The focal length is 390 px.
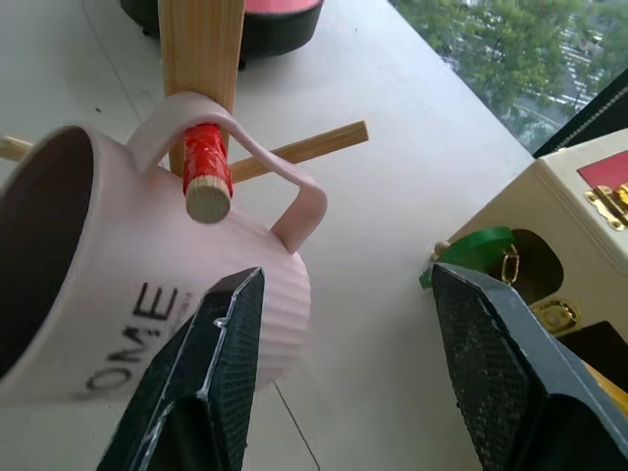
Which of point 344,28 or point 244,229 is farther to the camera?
point 344,28

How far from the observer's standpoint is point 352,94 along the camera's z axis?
413 millimetres

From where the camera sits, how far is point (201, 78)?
122 millimetres

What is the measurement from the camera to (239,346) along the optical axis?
7.9 centimetres

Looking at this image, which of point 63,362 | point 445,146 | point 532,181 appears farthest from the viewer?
point 445,146

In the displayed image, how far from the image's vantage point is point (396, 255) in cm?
31.3

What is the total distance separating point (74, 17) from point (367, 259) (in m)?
0.362

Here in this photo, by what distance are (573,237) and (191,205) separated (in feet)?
0.670

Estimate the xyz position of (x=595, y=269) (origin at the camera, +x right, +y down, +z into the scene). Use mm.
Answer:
(149, 17, 200)

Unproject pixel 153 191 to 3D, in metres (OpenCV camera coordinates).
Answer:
(-0.048, -0.014, 0.118)

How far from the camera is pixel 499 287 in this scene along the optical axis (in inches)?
3.03

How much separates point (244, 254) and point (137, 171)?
0.052m

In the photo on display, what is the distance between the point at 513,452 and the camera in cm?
6.3

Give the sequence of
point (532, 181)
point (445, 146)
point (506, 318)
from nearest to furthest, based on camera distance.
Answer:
point (506, 318) → point (532, 181) → point (445, 146)

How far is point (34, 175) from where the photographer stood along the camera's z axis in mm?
125

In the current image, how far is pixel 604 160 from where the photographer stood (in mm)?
221

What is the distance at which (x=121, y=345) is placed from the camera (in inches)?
4.21

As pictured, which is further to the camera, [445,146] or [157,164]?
[445,146]

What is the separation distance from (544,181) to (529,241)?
0.038m

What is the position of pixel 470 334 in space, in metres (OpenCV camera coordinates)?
(0.033, 0.020, 0.079)

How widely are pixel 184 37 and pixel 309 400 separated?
211mm

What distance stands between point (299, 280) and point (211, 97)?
98 mm

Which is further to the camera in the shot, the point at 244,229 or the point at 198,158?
the point at 244,229
